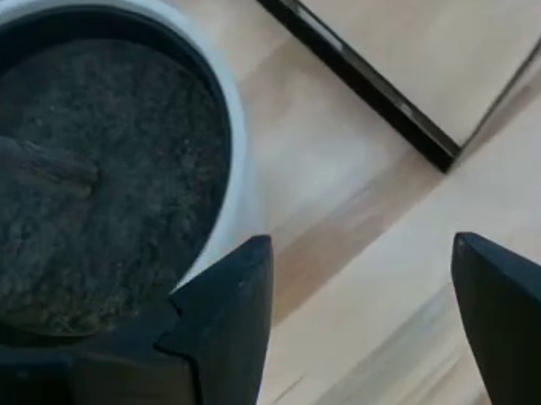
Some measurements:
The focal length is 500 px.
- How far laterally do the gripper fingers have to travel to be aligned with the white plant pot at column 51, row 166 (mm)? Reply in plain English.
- For the white plant pot at column 51, row 166: 96 millimeters to the left.
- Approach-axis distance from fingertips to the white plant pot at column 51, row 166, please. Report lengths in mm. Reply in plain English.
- 53 millimeters ahead.
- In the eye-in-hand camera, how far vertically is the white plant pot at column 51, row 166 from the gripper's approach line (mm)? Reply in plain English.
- You need 2 millimeters up.
